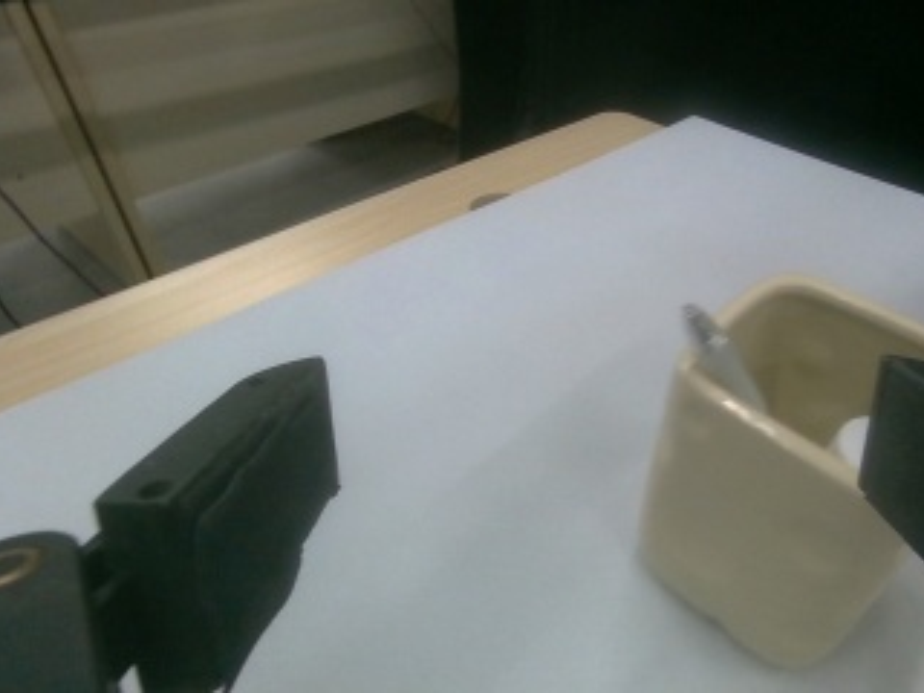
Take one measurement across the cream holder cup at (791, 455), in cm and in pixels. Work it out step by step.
Actual size ≈ 12.4 cm
Edges: (705, 612), (874, 307)
Size in pixels = sqrt((874 - 705)^2 + (612 - 307)^2) = 349 px
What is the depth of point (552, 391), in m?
0.33
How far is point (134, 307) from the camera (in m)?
0.41
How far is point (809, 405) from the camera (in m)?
0.25
